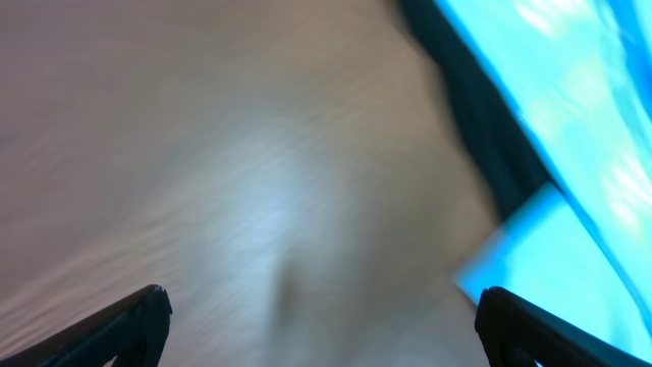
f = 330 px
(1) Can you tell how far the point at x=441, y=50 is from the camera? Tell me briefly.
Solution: Roughly 257 mm.
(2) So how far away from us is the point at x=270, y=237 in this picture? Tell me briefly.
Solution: 233 mm from the camera.
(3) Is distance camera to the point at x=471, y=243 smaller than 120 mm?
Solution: no
